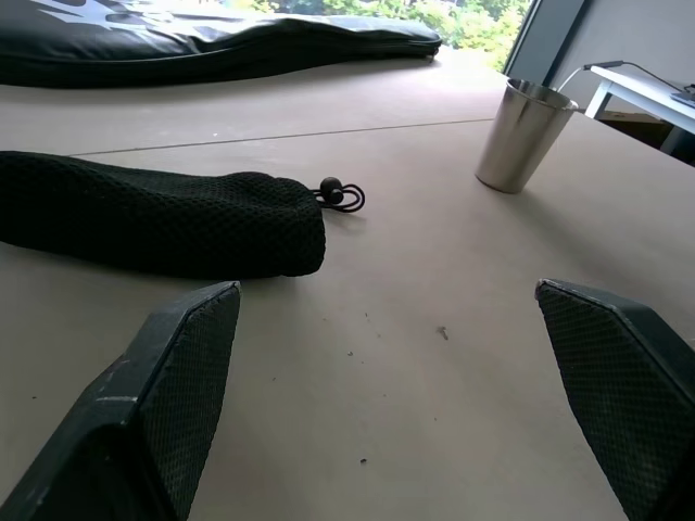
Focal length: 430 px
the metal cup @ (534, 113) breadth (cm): 4.6
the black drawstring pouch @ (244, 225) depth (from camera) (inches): 7.1
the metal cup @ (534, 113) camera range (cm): 31.6
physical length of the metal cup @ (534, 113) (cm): 8.8
